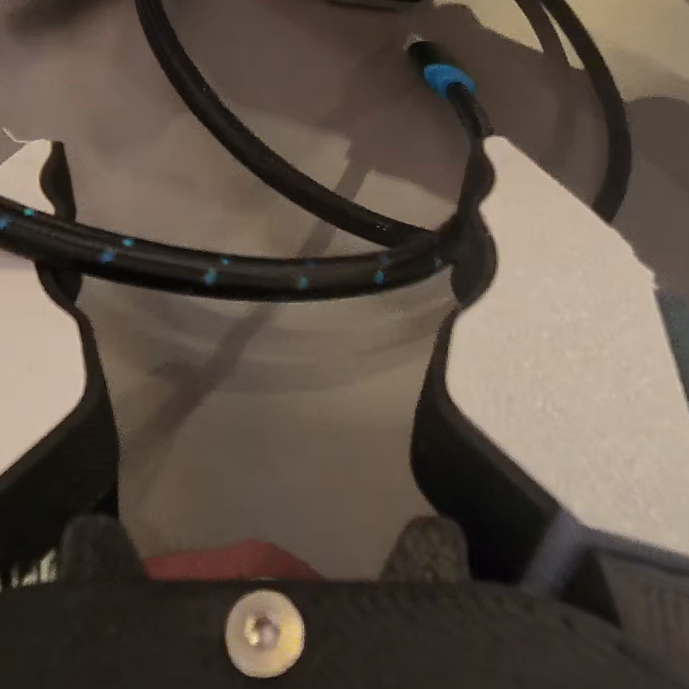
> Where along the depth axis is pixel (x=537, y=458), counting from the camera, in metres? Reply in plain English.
Relative to the camera, pixel (x=537, y=458) sits at a depth of 0.073 meters.
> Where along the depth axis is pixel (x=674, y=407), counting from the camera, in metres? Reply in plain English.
Relative to the camera, pixel (x=674, y=407) sits at a depth of 0.079 meters.
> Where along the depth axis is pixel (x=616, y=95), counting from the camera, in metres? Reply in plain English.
Relative to the camera, pixel (x=616, y=95) sits at a depth of 0.250 meters.
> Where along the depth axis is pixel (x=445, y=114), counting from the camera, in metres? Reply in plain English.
Relative to the camera, pixel (x=445, y=114) sits at a depth of 0.229 meters.
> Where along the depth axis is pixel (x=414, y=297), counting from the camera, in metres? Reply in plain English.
Relative to the camera, pixel (x=414, y=297) sits at a depth of 0.218 meters.
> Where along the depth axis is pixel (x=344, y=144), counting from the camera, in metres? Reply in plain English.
Relative to the camera, pixel (x=344, y=144) sits at a depth of 0.212 meters.
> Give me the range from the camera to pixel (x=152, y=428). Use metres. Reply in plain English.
The range from the camera to pixel (x=152, y=428) is 0.183 meters.
